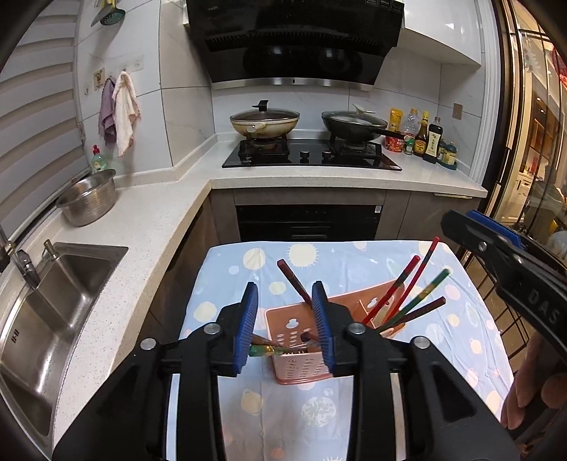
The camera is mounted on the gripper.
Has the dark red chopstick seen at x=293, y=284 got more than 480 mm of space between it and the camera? no
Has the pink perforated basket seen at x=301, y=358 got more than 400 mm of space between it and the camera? no
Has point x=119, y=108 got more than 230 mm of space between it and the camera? yes
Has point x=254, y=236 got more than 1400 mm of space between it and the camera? no
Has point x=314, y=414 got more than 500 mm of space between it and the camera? no
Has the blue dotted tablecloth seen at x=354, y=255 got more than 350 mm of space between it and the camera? yes
